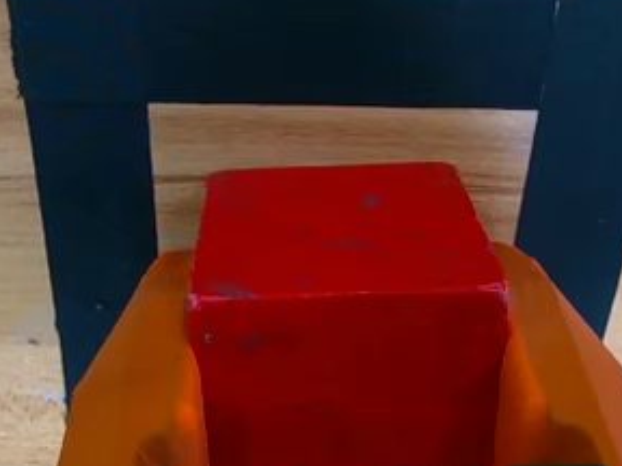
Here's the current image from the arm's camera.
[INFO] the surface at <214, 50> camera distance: 13.1 centimetres.
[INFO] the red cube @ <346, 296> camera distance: 10.8 centimetres.
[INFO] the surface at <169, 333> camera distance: 11.4 centimetres.
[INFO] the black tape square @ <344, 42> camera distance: 13.1 centimetres.
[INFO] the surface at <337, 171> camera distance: 13.8 centimetres.
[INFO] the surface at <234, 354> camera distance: 11.1 centimetres.
